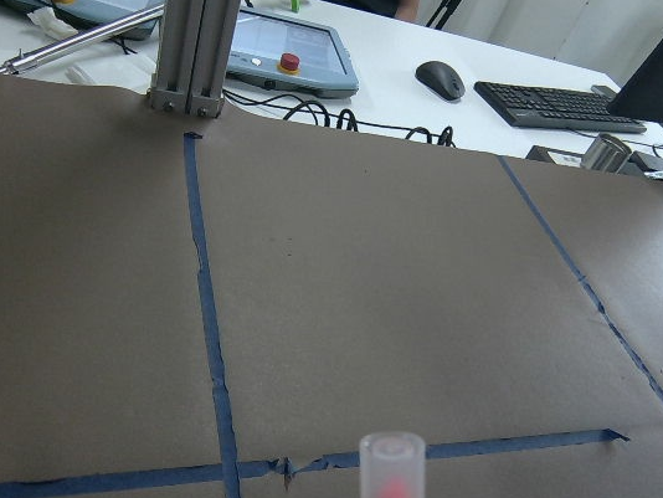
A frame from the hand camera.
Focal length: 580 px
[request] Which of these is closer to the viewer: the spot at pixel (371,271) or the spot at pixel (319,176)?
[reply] spot at pixel (371,271)
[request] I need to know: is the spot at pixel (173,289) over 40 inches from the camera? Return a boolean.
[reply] False
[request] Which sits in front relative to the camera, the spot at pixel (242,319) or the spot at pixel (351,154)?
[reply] spot at pixel (242,319)
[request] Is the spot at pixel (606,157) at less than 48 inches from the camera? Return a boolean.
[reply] True
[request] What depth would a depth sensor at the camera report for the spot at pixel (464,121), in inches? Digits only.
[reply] 41.1
